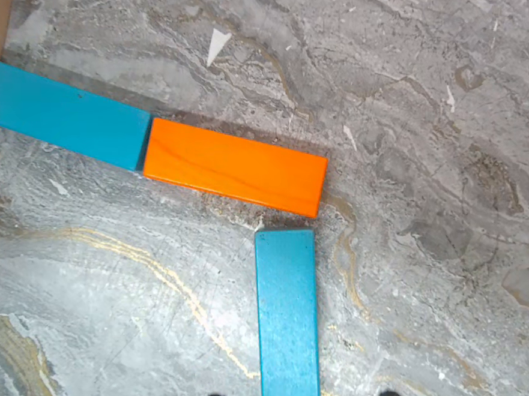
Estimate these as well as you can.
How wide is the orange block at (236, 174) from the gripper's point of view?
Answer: About 2.8 cm
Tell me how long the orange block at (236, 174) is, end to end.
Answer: About 8.8 cm
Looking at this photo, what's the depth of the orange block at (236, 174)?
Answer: About 19.5 cm
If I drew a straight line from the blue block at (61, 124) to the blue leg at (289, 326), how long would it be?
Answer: About 14.7 cm
